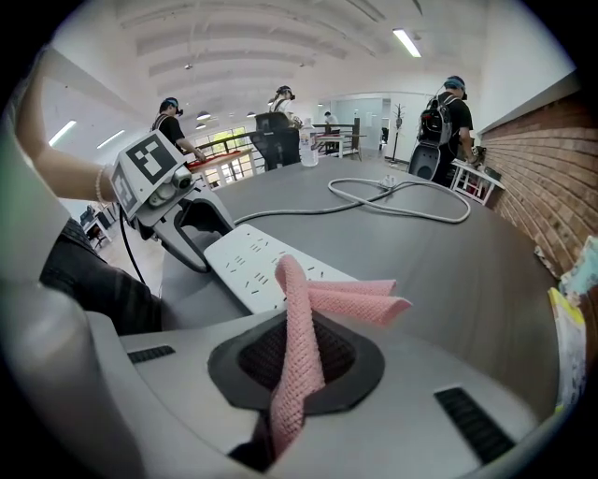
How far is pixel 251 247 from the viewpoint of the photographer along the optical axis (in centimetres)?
17.9

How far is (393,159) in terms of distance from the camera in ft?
12.856

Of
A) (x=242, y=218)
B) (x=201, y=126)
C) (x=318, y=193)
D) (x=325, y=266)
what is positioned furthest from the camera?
(x=201, y=126)

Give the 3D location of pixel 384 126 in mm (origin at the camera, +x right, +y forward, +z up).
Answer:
(2982, 3802, 3982)

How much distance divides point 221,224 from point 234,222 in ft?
0.193

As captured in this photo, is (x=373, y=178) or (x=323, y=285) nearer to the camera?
(x=323, y=285)

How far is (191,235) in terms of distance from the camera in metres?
0.272

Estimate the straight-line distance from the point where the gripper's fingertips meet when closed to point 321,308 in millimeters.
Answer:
26

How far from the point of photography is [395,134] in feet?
11.368

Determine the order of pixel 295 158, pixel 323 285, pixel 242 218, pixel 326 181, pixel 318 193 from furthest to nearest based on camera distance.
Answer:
pixel 295 158, pixel 326 181, pixel 318 193, pixel 242 218, pixel 323 285

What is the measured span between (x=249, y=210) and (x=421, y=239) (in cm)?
36.3

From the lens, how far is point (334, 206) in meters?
0.298

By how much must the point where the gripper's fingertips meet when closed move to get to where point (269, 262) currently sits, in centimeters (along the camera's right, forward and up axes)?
(-2.9, 5.2, 2.5)

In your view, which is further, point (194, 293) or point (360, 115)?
point (360, 115)

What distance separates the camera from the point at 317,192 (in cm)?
36.4

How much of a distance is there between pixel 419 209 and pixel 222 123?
585.2cm

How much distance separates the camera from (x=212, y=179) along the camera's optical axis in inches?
109.97

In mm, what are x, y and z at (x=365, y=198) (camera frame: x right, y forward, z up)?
(157, 316, 95)

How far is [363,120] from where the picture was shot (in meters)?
3.899

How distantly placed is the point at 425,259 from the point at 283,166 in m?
1.597

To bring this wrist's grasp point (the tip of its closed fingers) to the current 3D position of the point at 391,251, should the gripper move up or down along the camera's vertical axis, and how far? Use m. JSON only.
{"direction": "up", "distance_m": 0.033}

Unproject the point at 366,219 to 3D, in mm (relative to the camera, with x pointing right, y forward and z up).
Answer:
(126, 255, 36)

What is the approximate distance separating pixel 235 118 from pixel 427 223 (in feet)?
18.966

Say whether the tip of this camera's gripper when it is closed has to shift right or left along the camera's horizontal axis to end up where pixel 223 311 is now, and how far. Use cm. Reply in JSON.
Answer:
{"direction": "left", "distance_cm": 8.4}

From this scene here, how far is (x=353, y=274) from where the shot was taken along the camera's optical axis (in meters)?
0.168

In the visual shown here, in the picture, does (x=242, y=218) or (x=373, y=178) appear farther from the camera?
(x=373, y=178)

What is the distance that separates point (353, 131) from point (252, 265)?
18.879 feet
